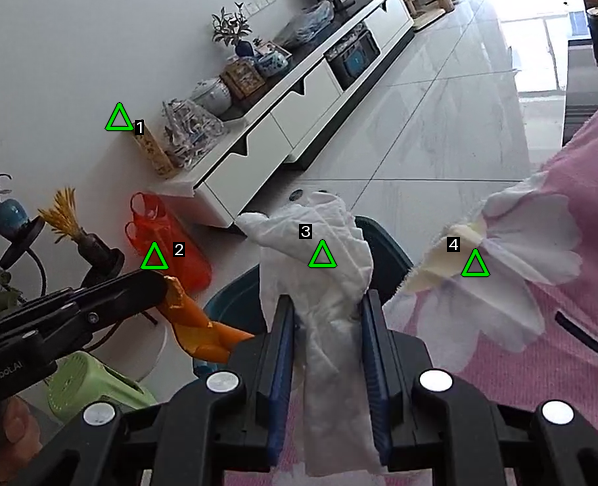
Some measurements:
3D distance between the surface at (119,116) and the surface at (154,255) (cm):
64.9
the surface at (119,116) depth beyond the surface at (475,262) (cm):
142.8
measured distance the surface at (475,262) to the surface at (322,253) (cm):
11.0
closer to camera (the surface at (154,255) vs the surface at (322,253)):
surface at (322,253)
